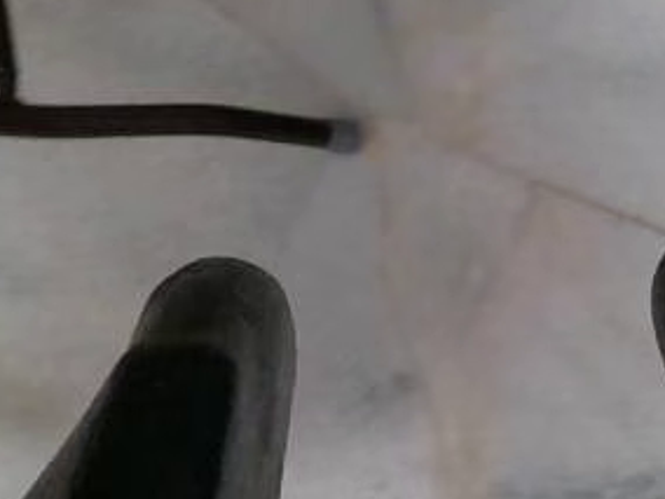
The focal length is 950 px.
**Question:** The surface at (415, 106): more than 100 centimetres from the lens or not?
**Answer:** no

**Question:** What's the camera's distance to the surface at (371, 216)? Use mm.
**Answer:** 685 millimetres

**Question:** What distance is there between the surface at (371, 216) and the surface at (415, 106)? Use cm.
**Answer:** 9.0 centimetres

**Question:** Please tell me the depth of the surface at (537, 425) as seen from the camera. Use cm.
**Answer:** 63.7 centimetres

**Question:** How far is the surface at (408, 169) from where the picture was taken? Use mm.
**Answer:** 690 millimetres

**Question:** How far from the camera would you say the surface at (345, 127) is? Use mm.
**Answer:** 700 millimetres

